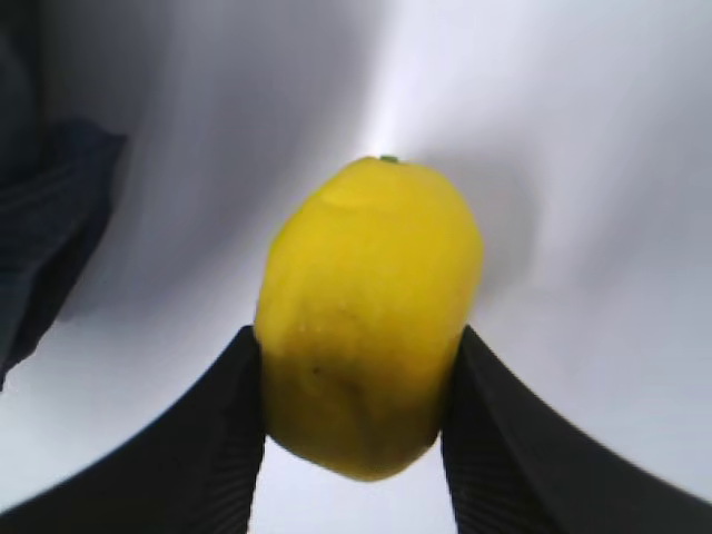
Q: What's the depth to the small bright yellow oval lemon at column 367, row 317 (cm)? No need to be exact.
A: 10
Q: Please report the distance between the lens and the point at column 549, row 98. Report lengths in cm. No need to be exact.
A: 14
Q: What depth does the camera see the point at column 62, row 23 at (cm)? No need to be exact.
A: 18
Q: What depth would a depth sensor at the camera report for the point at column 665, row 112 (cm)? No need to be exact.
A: 14
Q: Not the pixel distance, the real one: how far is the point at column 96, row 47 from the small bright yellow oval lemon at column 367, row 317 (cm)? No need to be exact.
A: 14
